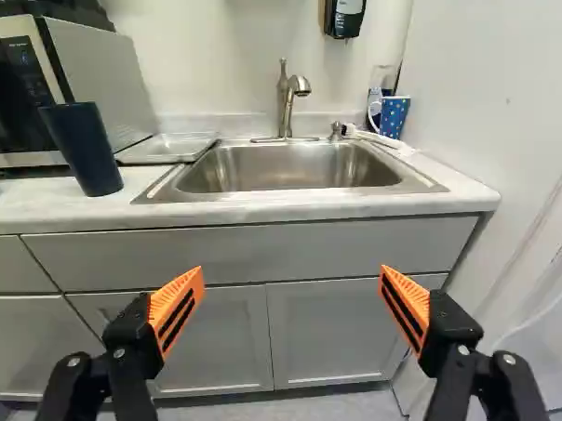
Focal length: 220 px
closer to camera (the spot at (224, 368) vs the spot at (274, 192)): spot at (274, 192)
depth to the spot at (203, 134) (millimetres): 901
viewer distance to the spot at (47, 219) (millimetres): 416
